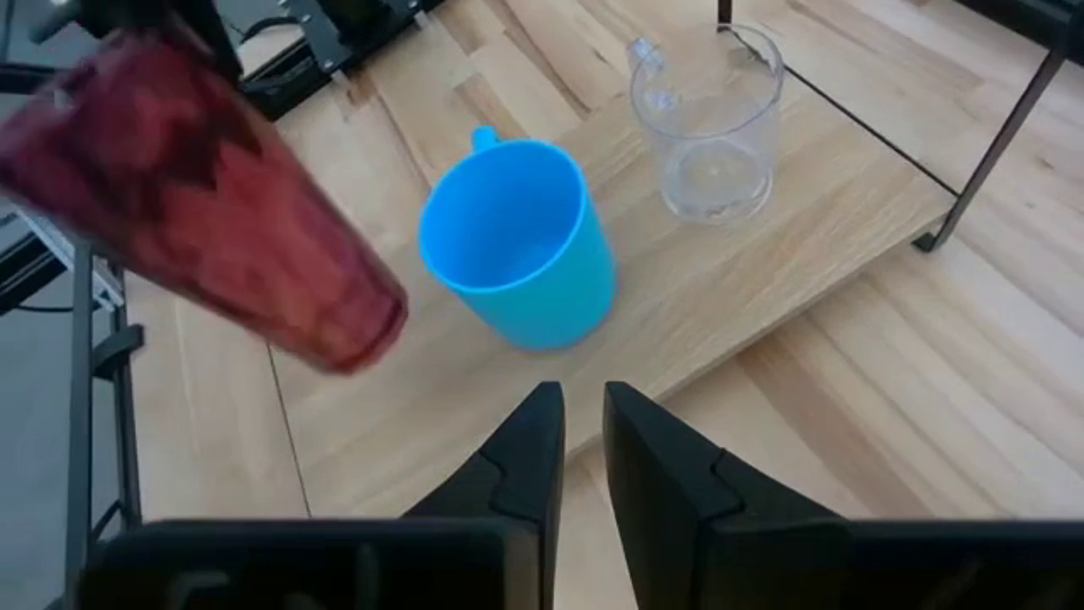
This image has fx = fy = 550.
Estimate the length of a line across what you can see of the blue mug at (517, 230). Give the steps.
Real size ~ 11.4 cm
Opposite edges: (449, 172), (609, 308)
Size in pixels = sqrt((609 - 449)**2 + (308 - 172)**2) = 210 px
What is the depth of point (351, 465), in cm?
34.0
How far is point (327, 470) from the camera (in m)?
0.344
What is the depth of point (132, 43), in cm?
18.5
